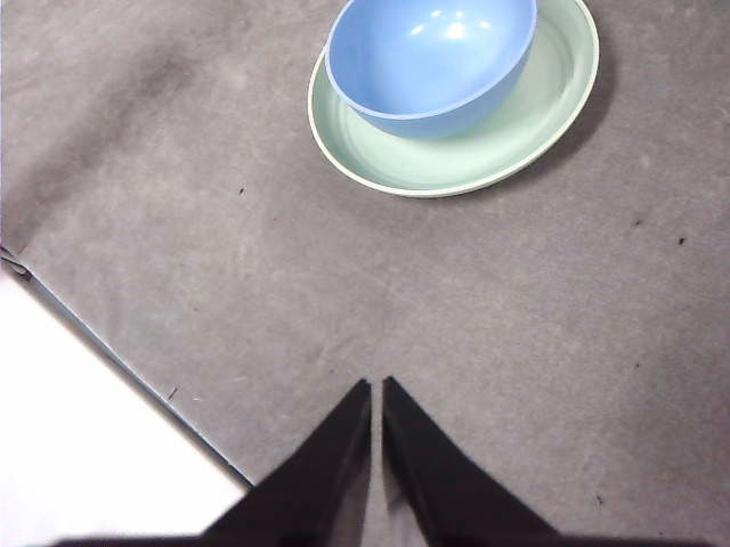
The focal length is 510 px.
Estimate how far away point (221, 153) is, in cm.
42.3
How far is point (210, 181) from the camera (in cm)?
41.4
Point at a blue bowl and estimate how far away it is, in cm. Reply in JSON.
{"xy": [424, 67], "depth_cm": 37.9}
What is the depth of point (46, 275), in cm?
42.9
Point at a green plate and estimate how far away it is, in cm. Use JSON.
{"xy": [460, 164], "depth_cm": 34.2}
